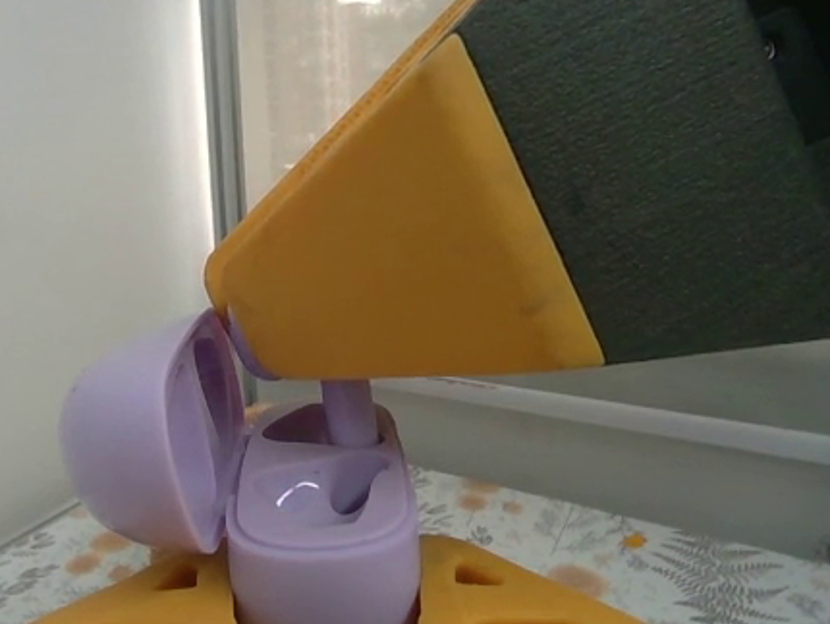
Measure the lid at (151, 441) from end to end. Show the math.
Real span ≈ 2.3 cm
Opposite edges: (151, 335), (151, 545)
Apparent span = 545 − 335 = 210 px
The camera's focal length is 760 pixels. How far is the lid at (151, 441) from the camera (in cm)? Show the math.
Depth = focal length × real span / apparent span = 760 × 2.3 / 210 = 8.3 cm
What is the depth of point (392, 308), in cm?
8.2
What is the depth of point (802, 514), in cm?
72.6
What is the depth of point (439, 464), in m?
0.927
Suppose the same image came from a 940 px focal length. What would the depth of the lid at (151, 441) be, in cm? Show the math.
Depth = focal length × real span / apparent span = 940 × 2.3 / 210 = 10.3 cm
